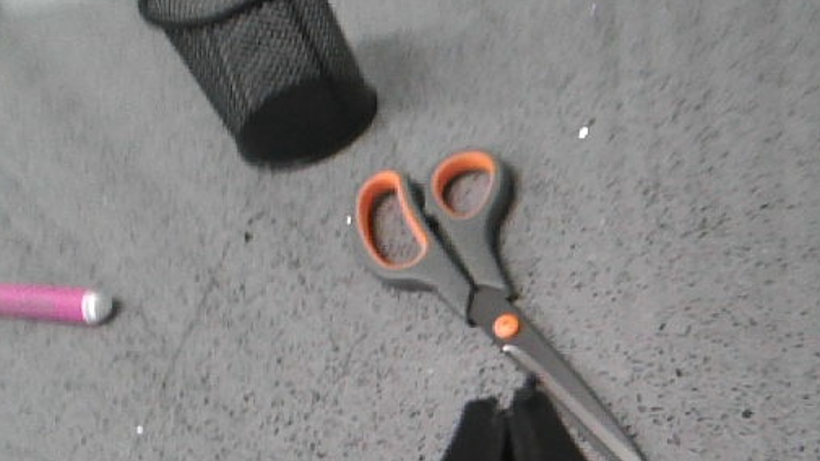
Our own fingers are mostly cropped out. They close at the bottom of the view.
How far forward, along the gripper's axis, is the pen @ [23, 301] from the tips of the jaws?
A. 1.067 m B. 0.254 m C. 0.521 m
B
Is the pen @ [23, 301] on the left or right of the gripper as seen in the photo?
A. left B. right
A
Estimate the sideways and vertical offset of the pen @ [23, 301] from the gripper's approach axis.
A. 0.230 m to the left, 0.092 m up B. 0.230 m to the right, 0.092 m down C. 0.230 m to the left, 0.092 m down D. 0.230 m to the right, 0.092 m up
C
